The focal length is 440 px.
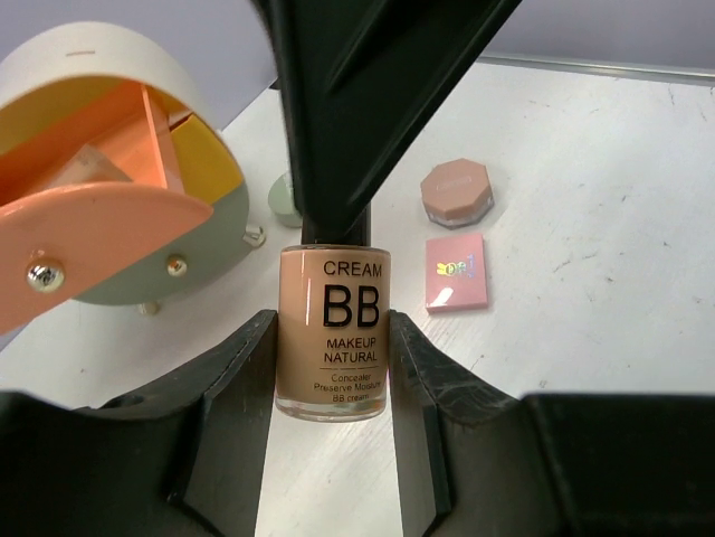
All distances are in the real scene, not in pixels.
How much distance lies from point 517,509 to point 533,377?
315 millimetres

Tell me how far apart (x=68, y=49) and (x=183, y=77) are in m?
0.098

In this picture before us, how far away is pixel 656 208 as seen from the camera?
358mm

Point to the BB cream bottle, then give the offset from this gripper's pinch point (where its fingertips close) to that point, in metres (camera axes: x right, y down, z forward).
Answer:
[332,337], offset (0.000, 0.002, -0.022)

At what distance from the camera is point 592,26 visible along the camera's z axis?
19.25 inches

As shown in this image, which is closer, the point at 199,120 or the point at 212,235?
the point at 199,120

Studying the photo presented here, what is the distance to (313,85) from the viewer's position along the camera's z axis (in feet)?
0.342

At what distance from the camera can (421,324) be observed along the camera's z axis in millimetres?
382

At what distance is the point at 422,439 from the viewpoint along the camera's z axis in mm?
64

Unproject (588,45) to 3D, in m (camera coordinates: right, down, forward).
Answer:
(0.279, -0.265, 0.506)

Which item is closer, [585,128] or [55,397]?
[585,128]

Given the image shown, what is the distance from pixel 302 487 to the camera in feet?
1.123

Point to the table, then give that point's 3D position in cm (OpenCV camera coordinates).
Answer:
[603,224], at (21.5, -4.1, 36.7)

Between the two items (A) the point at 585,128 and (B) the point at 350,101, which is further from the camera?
(A) the point at 585,128

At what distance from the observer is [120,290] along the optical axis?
44.8 centimetres

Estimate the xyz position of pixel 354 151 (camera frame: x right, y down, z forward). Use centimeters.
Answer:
(0.1, -3.0, 10.8)

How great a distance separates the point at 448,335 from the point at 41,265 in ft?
0.980

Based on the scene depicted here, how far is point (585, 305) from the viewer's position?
0.336 meters

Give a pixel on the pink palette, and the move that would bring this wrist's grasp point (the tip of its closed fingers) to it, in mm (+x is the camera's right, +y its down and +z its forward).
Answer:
(456,272), offset (100, -17, 238)

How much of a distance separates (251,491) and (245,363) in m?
0.030
